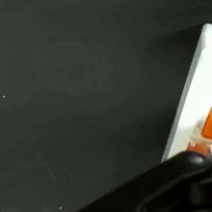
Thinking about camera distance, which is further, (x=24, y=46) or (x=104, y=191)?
(x=104, y=191)

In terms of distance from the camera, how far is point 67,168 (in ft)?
0.86

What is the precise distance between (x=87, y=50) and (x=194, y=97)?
0.254 feet

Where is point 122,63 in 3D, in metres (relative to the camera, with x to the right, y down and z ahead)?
(0.010, -0.025, 0.206)

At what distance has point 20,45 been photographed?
0.22m

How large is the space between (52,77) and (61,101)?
1.7cm

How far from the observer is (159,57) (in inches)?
7.77

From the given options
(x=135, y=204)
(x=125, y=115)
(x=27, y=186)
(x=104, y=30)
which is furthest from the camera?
(x=27, y=186)

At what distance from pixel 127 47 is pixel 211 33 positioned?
0.06 meters

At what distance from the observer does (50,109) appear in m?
0.24

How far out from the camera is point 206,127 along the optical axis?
16.4 centimetres

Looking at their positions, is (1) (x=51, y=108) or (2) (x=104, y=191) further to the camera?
(2) (x=104, y=191)

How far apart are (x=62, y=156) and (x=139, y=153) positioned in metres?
0.06

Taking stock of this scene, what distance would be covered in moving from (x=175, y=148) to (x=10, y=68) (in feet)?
0.38

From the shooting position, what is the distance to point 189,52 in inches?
7.50

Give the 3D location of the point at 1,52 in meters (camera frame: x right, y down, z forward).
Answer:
(-0.061, -0.032, 0.224)

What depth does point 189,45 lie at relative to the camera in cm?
18.8

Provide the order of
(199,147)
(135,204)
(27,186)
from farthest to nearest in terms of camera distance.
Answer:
(27,186), (199,147), (135,204)

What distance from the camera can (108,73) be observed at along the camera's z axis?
0.696 feet

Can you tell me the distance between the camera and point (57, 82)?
0.738 ft

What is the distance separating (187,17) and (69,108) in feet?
0.32

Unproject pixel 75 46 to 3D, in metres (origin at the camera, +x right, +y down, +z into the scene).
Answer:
(-0.017, -0.035, 0.209)
